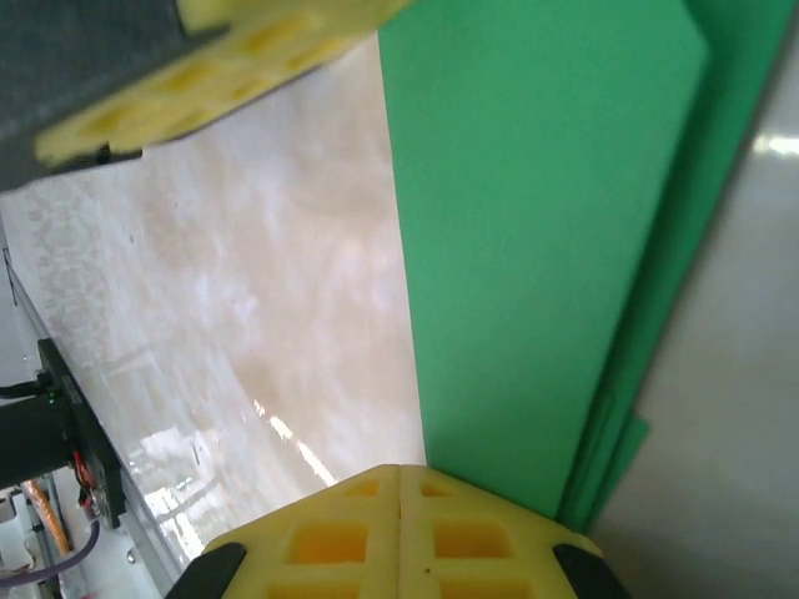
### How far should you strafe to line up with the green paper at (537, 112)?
1.7 centimetres right

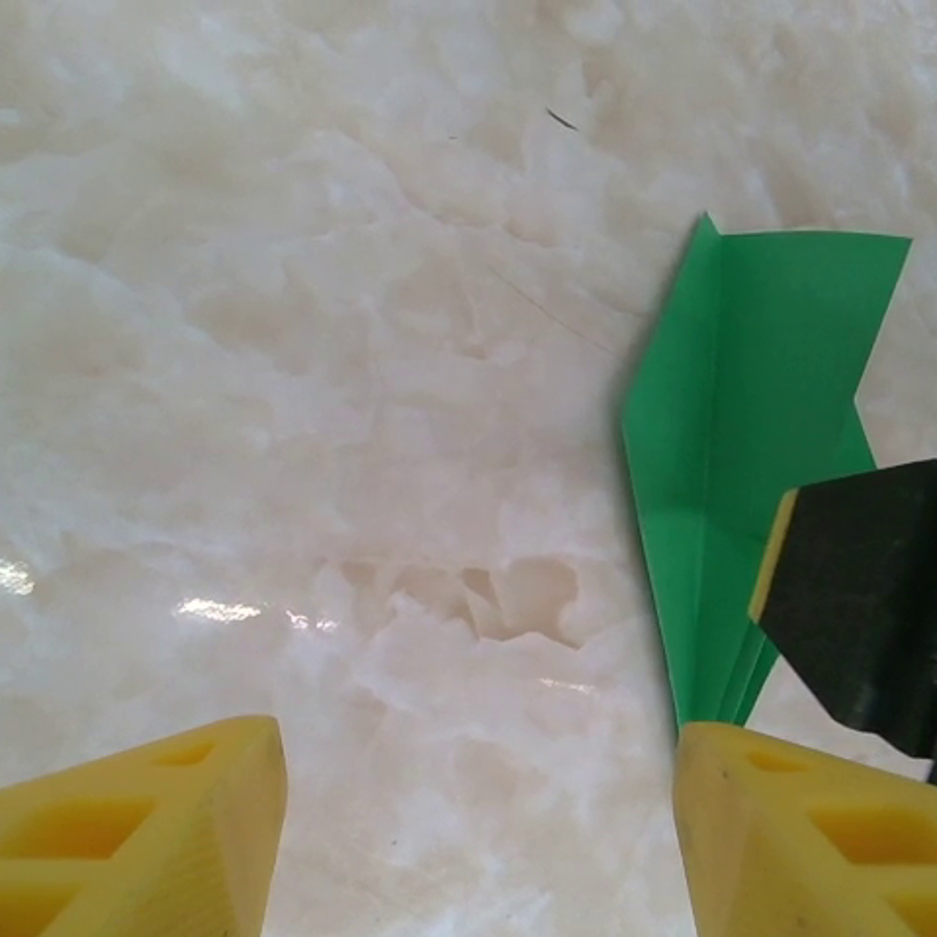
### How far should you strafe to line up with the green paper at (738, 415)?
8.8 centimetres right

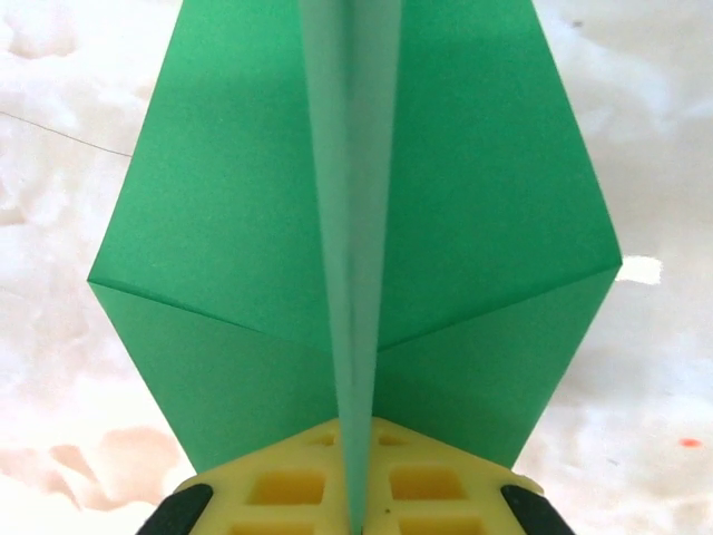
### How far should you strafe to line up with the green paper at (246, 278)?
2.2 centimetres left

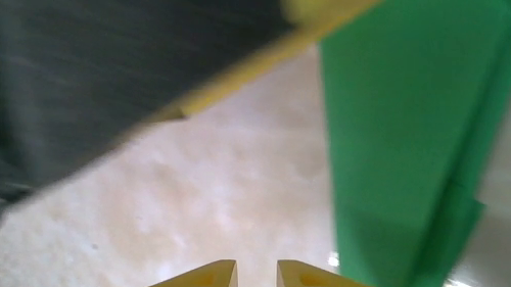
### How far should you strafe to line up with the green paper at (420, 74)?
4.0 centimetres right

